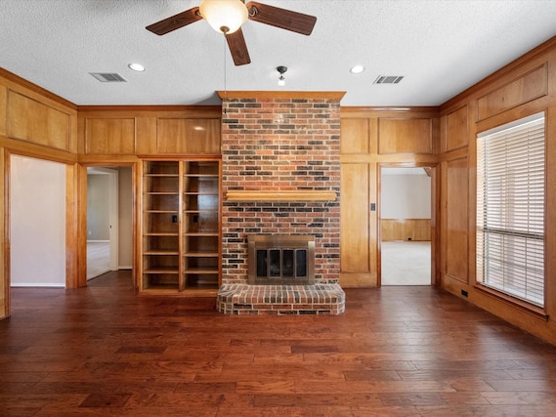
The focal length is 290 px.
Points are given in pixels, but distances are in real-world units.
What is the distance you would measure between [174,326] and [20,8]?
3001mm

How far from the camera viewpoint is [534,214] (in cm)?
281

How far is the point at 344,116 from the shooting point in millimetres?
4373

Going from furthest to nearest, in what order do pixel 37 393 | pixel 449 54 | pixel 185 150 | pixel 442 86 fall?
1. pixel 185 150
2. pixel 442 86
3. pixel 449 54
4. pixel 37 393

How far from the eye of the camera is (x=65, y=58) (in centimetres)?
296

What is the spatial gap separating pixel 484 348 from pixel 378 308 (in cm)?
115

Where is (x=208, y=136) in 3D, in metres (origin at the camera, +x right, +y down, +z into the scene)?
(-1.04, -1.09, 4.33)

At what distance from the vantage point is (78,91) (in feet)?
12.6

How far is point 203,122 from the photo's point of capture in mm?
4339

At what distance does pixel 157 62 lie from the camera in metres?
3.02

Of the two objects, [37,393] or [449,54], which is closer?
[37,393]

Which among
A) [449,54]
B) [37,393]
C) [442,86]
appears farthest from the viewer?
[442,86]

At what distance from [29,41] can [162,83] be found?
1221 millimetres

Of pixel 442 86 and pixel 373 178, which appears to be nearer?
pixel 442 86

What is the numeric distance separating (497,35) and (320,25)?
5.18 feet

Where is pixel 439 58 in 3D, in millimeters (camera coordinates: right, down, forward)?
(1645, -1534, 2877)

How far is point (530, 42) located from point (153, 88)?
4.05 m

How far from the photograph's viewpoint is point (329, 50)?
2.75 meters

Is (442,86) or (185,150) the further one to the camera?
(185,150)

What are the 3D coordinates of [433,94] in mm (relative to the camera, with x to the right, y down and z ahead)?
(2127, -1564, 3863)

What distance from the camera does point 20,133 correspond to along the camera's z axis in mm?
3515

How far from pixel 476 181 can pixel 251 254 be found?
304cm

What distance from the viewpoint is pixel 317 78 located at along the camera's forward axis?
3375 mm
